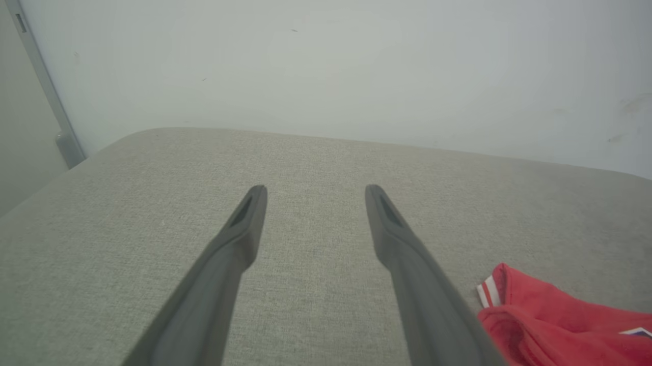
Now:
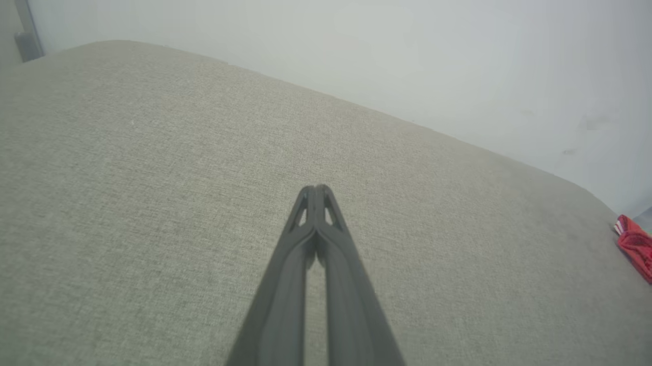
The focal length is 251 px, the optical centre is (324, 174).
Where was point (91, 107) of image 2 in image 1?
[125, 213]
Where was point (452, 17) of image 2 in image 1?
[452, 36]
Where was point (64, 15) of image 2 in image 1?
[95, 113]
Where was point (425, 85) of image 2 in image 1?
[440, 106]
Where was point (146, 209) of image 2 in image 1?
hidden
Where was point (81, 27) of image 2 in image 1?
[111, 120]
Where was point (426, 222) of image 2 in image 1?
[479, 275]
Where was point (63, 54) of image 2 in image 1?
[96, 158]
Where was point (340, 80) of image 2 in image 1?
[352, 119]
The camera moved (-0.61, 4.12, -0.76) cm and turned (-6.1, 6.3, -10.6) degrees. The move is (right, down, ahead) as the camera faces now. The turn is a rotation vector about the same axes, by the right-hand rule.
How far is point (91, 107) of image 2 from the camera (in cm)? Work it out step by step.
Match in image 1: (125, 213)
Lens distortion: too large to triangulate
Depth by eye ≈ 24.3 cm
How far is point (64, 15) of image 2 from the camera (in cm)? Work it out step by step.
Match in image 1: (95, 113)
Lens distortion: too large to triangulate
Depth by eye ≈ 56.2 cm
